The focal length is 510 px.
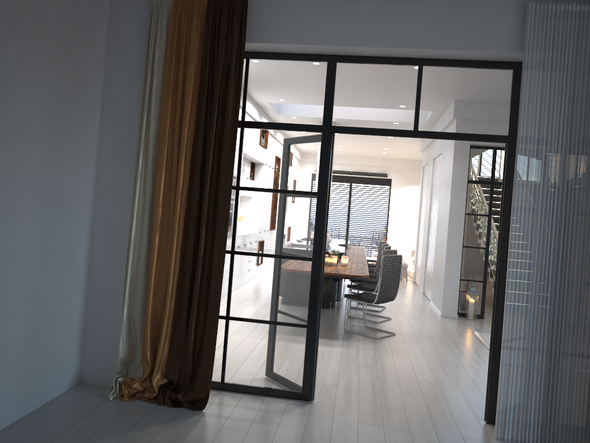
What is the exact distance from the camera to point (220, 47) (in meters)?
3.76

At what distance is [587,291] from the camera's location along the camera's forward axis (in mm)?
3494

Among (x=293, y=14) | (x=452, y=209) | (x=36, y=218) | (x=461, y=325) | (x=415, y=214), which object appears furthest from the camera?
(x=415, y=214)

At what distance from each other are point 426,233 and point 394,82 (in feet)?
22.8

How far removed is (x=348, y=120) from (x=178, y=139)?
131cm

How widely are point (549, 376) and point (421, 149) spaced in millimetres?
8893

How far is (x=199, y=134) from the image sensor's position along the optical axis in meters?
3.79

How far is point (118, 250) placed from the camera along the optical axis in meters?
3.96

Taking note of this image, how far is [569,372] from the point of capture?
3.48m

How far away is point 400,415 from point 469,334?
3329 mm

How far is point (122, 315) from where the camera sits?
3800mm

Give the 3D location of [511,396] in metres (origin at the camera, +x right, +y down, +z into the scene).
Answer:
(1.50, 1.31, 3.54)

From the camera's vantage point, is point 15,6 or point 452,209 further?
point 452,209

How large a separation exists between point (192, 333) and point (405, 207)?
1326cm

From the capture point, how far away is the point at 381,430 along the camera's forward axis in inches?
139

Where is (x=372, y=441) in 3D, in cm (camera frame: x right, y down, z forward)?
(51, 153, 335)

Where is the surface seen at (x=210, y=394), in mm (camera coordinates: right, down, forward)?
(-657, 1442, 3948)

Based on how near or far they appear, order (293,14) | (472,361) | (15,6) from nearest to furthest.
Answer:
1. (15,6)
2. (293,14)
3. (472,361)

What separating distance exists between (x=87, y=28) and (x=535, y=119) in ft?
10.7

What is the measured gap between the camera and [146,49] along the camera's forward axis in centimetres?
391

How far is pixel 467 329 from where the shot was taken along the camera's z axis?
23.5ft

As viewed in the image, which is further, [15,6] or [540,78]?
[540,78]

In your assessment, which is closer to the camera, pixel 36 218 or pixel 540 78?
pixel 36 218
